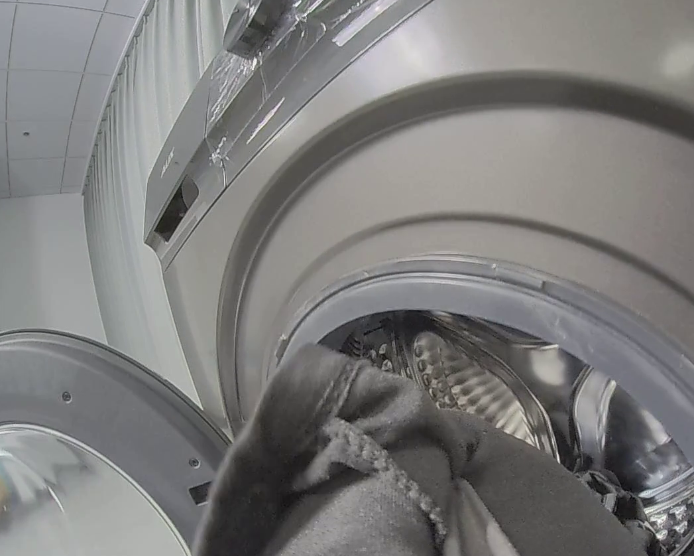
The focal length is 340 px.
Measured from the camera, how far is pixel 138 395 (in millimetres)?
272

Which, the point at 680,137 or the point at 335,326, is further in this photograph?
the point at 335,326

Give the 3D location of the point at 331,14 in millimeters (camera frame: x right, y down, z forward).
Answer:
(-13, -126, 145)

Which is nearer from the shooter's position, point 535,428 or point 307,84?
point 307,84

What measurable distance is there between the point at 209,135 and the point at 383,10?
0.499 feet

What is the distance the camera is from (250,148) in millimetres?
208

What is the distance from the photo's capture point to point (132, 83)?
2214 millimetres

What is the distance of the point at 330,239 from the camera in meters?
0.19

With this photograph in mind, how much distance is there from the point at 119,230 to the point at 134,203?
0.54 metres

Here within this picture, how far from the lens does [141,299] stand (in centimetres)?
226.5

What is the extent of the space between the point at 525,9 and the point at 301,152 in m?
0.12

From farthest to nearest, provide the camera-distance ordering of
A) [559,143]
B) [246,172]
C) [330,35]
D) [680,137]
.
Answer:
[246,172] > [330,35] > [559,143] > [680,137]

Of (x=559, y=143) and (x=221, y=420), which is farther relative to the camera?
(x=221, y=420)

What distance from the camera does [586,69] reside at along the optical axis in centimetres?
8.2

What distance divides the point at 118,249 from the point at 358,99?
3080 mm

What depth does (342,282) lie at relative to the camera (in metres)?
0.18

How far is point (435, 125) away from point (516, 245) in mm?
58

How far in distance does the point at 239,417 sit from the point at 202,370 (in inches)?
2.73

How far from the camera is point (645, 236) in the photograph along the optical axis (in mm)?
84

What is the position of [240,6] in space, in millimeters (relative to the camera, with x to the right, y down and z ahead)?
(-75, -173, 190)

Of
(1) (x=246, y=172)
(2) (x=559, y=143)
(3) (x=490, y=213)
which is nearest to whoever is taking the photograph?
(2) (x=559, y=143)

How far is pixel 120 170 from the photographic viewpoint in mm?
2436

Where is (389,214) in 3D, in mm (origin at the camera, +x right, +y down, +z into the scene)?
(19, -29, 158)
